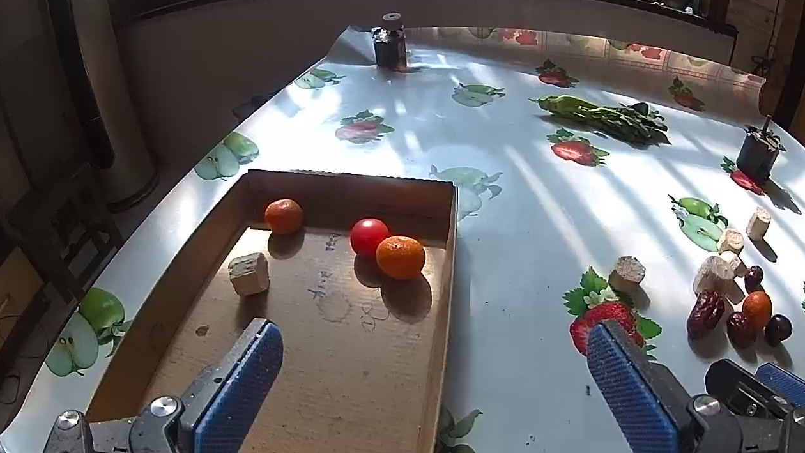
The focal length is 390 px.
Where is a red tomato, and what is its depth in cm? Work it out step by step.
Location: (368, 235)
Opposite edges: (356, 253), (379, 219)
Size in the image = √((379 − 356)² + (253 − 219)²) = 41 px
Actual size ≈ 3.1 cm
Distance = focal length × actual size ÷ size in the image = 390 × 3.1 ÷ 41 = 29.5 cm
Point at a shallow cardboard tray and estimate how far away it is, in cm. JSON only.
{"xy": [335, 419], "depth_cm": 20.0}
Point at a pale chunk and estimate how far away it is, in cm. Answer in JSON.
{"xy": [249, 273], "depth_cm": 25.2}
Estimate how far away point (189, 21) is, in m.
1.28
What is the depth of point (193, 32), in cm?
130.9
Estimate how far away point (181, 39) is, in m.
1.33
